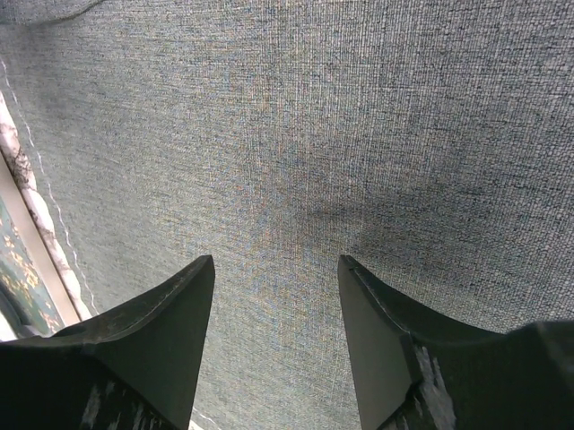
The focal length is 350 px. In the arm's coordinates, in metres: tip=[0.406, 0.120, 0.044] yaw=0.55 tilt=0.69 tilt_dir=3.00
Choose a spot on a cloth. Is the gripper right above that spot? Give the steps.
Cloth: at (275, 138)
Going straight down, the gripper lands at: (305, 237)
Offset right in the picture ≈ -0.014 m
Offset up in the picture ≈ 0.046 m
Picture right, in the arm's axes = (cos(yaw), sin(yaw)) = (cos(0.55), sin(0.55)) = (0.853, 0.523)
Picture up, in the arm's axes = (-sin(yaw), cos(yaw)) = (-0.523, 0.853)
Move = offset right · picture right + offset up · picture up = -0.014 · (0.853, 0.523) + 0.046 · (-0.523, 0.853) = (-0.036, 0.032) m
New position = tip + move = (0.406, 0.120) + (-0.036, 0.032) = (0.370, 0.152) m
Length of the move = √((-0.036)² + 0.032²) = 0.048 m
Lined up (within 0.02 m)? 0.048 ≥ 0.02, so no
